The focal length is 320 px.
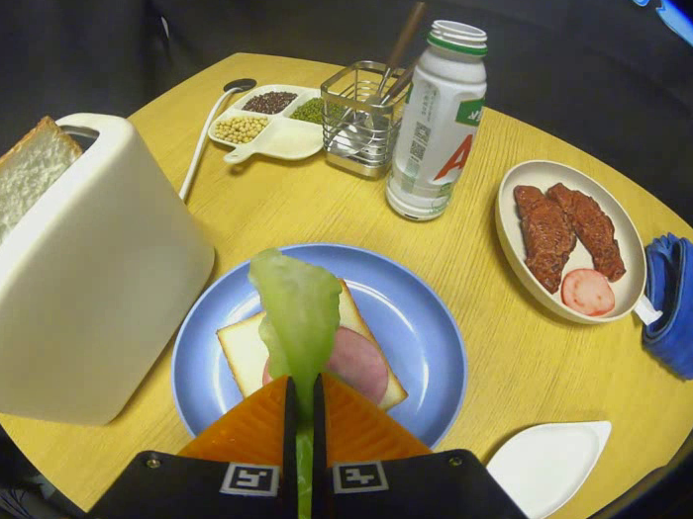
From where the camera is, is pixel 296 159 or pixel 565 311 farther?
pixel 296 159

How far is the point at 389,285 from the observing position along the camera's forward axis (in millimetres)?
255

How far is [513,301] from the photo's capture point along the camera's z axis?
26.7 centimetres

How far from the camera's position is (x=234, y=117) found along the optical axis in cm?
38.4

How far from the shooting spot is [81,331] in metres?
0.137

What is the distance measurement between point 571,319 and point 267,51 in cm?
73.4

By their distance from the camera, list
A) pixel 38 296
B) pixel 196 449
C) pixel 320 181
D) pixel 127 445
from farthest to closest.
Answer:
pixel 320 181
pixel 127 445
pixel 38 296
pixel 196 449

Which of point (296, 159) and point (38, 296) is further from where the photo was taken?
point (296, 159)

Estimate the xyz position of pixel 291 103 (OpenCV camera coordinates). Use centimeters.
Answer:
(-6.9, -24.4, 38.9)

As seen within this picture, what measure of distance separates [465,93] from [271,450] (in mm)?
231

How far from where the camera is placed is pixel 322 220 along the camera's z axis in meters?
0.313

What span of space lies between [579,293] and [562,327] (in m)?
0.043

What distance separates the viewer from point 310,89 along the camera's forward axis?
0.424m

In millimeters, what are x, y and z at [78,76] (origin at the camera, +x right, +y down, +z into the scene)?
(-608, -497, 434)

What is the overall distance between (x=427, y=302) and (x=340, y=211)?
140 millimetres

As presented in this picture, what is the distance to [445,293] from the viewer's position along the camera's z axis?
0.273m

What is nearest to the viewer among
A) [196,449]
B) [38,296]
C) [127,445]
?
[196,449]

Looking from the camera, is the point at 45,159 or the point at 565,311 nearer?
the point at 45,159

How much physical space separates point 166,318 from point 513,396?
0.289m

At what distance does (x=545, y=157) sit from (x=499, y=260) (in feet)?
0.764

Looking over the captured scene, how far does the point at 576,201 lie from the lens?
310mm

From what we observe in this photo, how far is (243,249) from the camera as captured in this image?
293mm

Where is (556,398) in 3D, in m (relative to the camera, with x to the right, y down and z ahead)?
(0.191, 0.140, 0.215)
